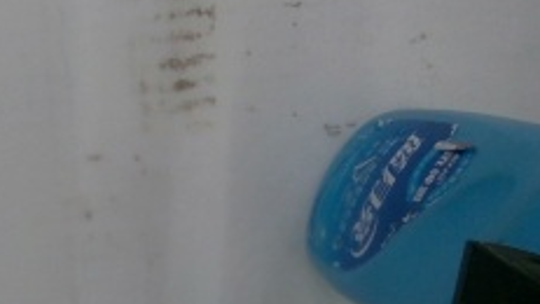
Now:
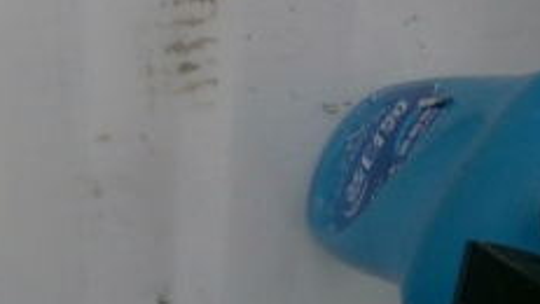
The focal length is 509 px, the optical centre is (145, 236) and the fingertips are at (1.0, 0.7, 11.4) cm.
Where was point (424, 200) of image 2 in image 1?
[444, 263]
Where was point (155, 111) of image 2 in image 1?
[149, 130]
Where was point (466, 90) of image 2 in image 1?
[490, 138]
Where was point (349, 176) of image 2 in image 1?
[356, 212]
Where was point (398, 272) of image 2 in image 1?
out of view
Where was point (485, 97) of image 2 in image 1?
[513, 155]
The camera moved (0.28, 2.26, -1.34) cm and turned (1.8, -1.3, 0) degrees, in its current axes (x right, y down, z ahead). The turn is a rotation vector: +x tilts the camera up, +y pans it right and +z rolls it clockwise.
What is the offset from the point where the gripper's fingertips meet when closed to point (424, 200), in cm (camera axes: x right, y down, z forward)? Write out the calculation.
In image 1: (444, 263)
Lens distortion: small
With the camera's turn undone = (444, 263) rotated by (-1.8, 1.3, 0) degrees = (460, 280)
Parallax in y = 280 - 200 = 80 px
Pixels from centre = 280 - 236 = 44 px
Depth = (focal length * move down - pixels from centre * move ahead) / parallax = (509 * 2.26 - 44 * (-1.34)) / 80 = (1150.34 - (-58.96)) / 80 = 1209.3 / 80 = 15.1 cm
Right of the camera = (x - centre x) * depth / focal length = (424 - 145) * 15.1 / 509 = 8.3 cm
Down from the camera = (y - centre y) * depth / focal length = (200 - 236) * 15.1 / 509 = -1.1 cm
From the fingertips = (right, down, depth) - fingertips = (8.3, -1.1, 15.1) - (1.0, 0.7, 11.4) = (7.3, -1.8, 3.7) cm
Would the fingertips close on that exact spot? no
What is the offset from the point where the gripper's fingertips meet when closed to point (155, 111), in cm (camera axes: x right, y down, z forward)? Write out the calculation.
In image 1: (149, 130)
Lens distortion: small
With the camera's turn undone = (149, 130) rotated by (-1.8, 1.3, 0) degrees = (160, 147)
Parallax in y = 147 - 111 = 36 px
Pixels from centre = 147 - 236 = -89 px
Depth = (focal length * move down - pixels from centre * move ahead) / parallax = (509 * 2.26 - (-89) * (-1.34)) / 36 = (1150.34 - 119.26) / 36 = 1031.08 / 36 = 28.6 cm
Right of the camera = (x - centre x) * depth / focal length = (155 - 145) * 28.6 / 509 = 0.6 cm
Down from the camera = (y - centre y) * depth / focal length = (111 - 236) * 28.6 / 509 = -7.0 cm
From the fingertips = (right, down, depth) - fingertips = (0.6, -7.0, 28.6) - (1.0, 0.7, 11.4) = (-0.4, -7.7, 17.2) cm
Would the fingertips close on that exact spot? no
